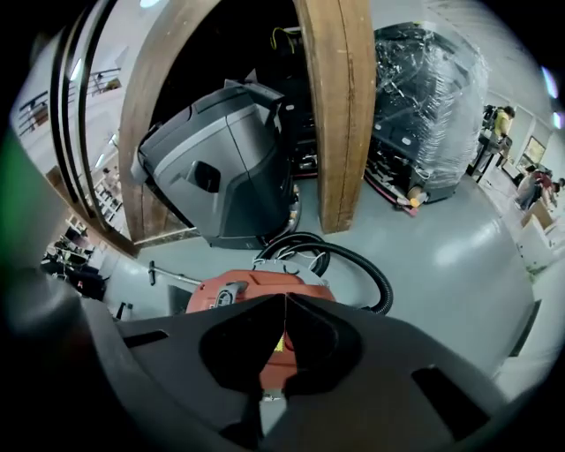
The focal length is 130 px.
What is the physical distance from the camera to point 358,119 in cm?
31.5

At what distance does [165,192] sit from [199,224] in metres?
0.243

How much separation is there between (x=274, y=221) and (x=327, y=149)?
1.290ft

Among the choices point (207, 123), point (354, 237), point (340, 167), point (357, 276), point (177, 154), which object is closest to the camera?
point (207, 123)

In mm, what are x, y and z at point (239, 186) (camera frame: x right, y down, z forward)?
(-165, -151, 460)

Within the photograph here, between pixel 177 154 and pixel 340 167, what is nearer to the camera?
pixel 177 154

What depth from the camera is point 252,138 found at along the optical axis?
363mm

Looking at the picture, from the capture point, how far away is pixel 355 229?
79.6cm

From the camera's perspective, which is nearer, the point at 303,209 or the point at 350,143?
the point at 350,143

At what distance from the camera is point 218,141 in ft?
1.047

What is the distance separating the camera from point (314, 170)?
1.061 meters

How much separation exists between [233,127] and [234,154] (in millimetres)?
81

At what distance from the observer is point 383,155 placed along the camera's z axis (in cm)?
80.5

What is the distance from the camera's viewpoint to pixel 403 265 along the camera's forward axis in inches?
24.54

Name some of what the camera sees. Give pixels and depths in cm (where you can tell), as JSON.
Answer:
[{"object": "thick wooden beam", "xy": [340, 106]}, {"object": "big grey machine", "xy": [224, 167], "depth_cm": 38.9}]

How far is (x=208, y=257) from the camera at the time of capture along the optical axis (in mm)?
844

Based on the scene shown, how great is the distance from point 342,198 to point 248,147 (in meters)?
0.451

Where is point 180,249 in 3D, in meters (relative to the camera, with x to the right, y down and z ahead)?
(-0.845, 0.173, 0.912)
